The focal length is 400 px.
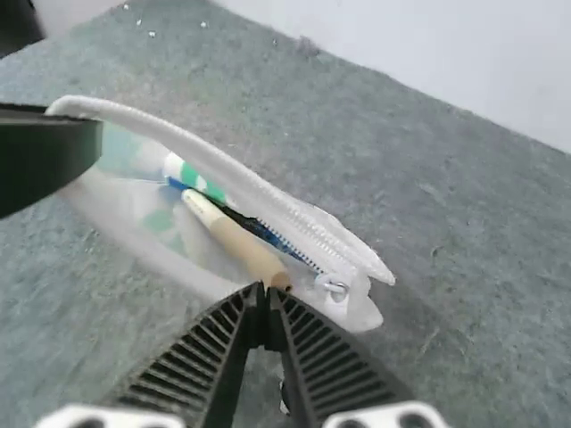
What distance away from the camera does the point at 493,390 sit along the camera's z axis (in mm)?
263

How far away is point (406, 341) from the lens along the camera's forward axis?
28.9 cm

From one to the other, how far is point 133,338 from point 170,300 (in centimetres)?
3.5

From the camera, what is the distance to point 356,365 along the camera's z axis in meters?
0.093

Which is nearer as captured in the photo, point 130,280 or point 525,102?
point 130,280

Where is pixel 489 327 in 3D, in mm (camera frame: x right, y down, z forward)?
(142, 82, 292)

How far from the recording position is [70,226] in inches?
13.64

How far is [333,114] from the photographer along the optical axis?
45.8 centimetres

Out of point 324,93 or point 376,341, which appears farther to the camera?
point 324,93

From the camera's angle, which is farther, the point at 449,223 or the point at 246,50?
the point at 246,50

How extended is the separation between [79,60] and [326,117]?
0.325 metres

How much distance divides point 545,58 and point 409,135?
140mm

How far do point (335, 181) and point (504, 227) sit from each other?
15.5 centimetres

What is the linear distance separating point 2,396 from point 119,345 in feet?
0.256

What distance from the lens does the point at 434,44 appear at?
1.443 ft

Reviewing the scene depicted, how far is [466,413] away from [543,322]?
0.096m

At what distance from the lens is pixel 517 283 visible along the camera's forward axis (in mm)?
317

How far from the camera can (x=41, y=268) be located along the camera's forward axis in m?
0.314

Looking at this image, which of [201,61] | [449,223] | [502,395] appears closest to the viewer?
[502,395]

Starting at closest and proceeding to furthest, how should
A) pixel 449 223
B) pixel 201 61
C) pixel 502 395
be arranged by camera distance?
1. pixel 502 395
2. pixel 449 223
3. pixel 201 61

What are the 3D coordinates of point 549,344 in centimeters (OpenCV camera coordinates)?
(18.0, 9.1, 28.3)

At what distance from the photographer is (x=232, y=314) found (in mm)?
119

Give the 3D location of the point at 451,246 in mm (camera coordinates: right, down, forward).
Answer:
(133, 27, 339)
